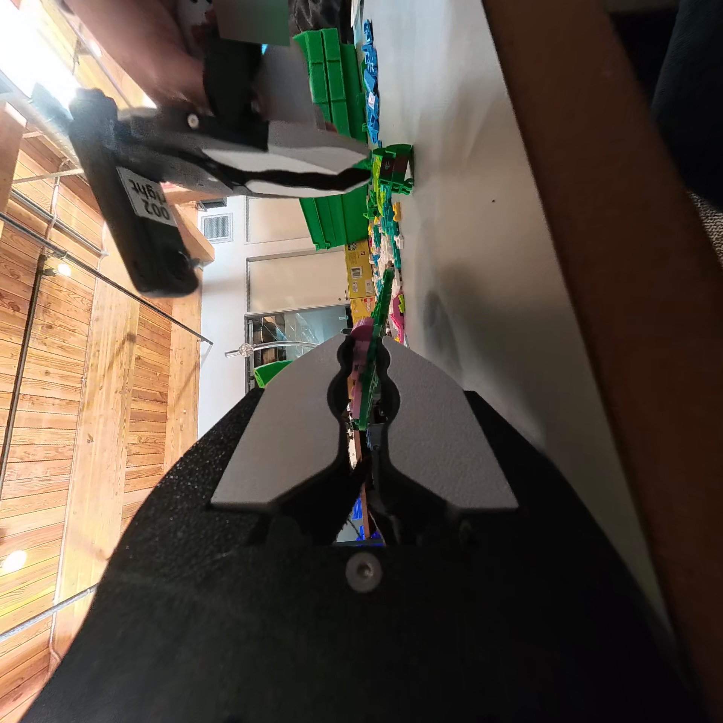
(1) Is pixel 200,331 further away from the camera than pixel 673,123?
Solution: yes
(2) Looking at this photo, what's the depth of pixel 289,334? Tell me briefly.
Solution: 445.6 cm.
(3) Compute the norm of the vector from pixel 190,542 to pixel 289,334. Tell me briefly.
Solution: Somewhere around 454.0 cm.
